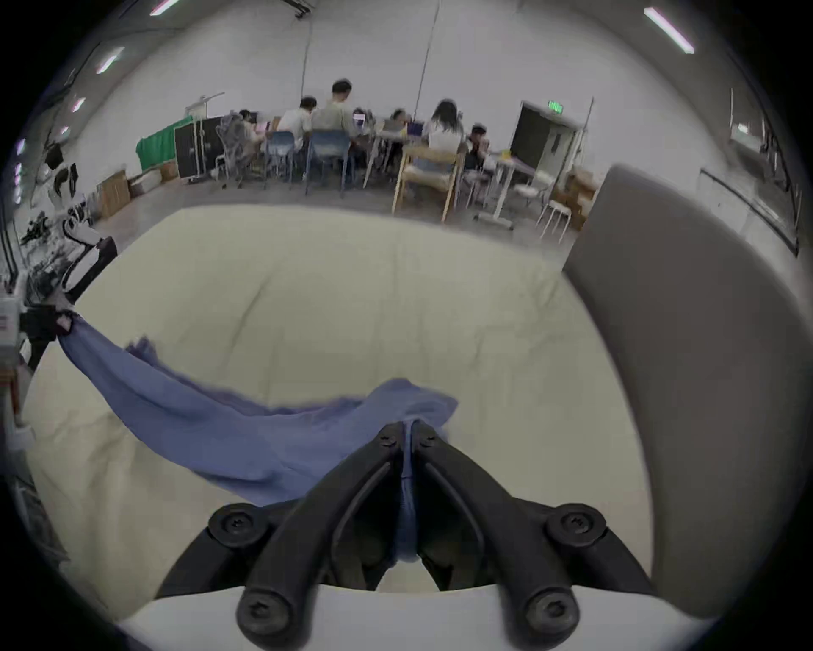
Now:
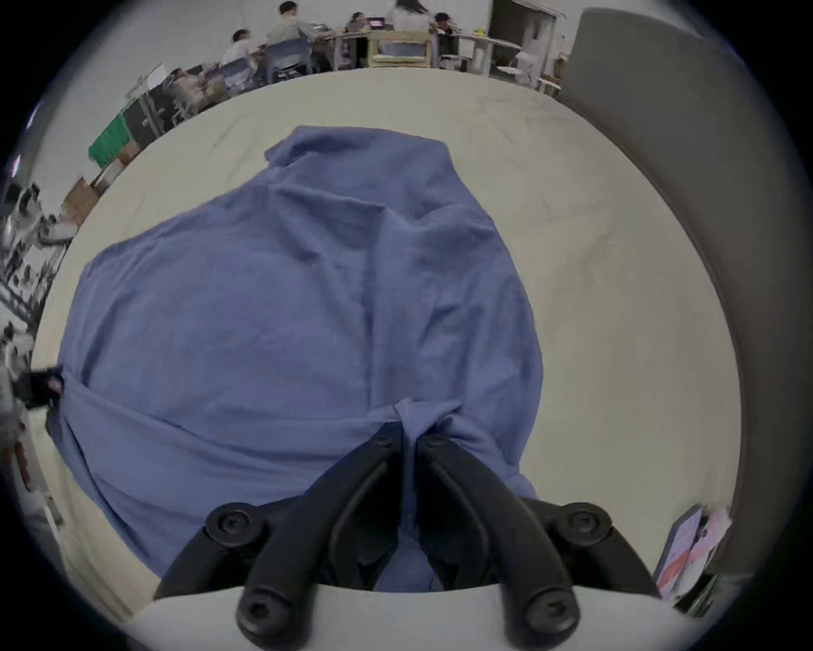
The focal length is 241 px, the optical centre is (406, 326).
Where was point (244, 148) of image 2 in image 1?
[258, 386]
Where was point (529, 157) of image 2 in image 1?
[494, 439]
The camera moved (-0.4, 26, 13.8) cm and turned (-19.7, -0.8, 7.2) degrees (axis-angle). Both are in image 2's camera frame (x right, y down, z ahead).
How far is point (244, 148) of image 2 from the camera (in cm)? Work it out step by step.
In image 1: (258, 386)
Lens distortion: too large to triangulate
Depth by eye ~ 22.9 cm
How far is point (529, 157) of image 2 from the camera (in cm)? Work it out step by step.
In image 1: (494, 439)
Lens distortion: too large to triangulate
Depth by eye ~ 24.1 cm
